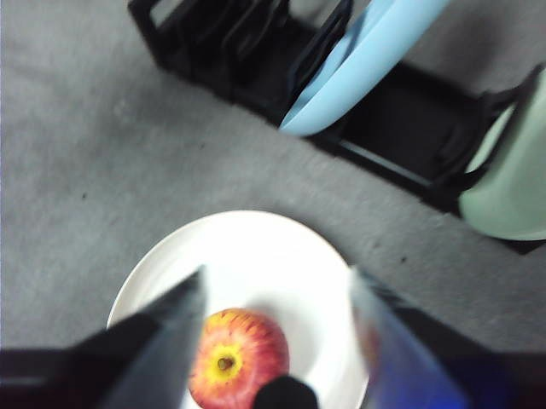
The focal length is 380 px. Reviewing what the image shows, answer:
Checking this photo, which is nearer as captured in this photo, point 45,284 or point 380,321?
point 380,321

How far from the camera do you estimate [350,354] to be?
0.932 feet

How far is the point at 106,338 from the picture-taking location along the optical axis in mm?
83

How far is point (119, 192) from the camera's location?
0.368 meters

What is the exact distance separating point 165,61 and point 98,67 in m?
0.086

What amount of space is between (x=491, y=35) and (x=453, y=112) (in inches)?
4.27

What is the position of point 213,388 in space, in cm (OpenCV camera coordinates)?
(-4.1, 11.5, 23.9)

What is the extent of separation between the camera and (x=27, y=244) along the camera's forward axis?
1.166ft

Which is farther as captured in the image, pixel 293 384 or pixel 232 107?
pixel 232 107

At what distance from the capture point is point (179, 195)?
1.185ft

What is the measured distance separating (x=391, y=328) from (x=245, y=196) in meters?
0.269

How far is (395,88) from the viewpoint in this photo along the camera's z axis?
1.240 ft

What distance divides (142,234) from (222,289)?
0.092 meters

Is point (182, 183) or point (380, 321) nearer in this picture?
point (380, 321)

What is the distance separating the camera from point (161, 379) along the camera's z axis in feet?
0.299

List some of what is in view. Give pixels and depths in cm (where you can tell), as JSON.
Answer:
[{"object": "light blue plate", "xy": [367, 59], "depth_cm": 20.9}, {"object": "plate rack", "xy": [221, 50]}, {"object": "apple", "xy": [237, 358], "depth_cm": 24.4}, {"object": "pale green plate", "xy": [513, 187], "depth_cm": 28.7}, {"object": "yellow plate", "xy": [247, 248], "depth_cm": 32.6}]

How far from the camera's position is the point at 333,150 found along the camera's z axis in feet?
1.158

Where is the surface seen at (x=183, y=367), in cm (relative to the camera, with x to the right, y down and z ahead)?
(-2.6, 4.5, 10.6)
